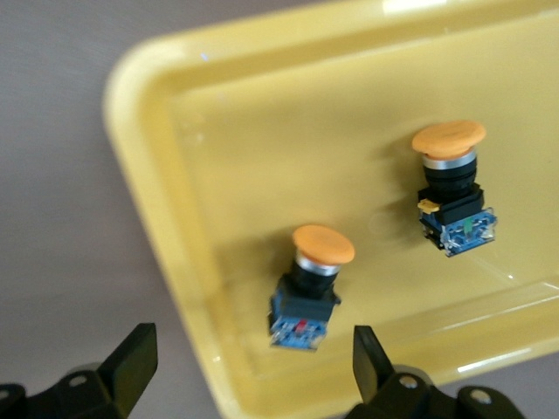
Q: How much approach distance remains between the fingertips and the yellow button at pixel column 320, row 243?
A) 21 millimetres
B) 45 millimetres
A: B) 45 millimetres
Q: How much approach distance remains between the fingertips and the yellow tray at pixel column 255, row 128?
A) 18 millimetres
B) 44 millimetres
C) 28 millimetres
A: B) 44 millimetres
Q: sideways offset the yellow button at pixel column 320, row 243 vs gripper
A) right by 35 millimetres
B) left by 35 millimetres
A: A) right by 35 millimetres
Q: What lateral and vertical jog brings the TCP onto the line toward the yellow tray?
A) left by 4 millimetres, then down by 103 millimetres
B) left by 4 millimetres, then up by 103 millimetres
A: B) left by 4 millimetres, then up by 103 millimetres
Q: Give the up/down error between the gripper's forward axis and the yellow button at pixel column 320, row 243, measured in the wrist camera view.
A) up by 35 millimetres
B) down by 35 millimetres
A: A) up by 35 millimetres
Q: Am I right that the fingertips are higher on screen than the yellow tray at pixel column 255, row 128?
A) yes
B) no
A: B) no
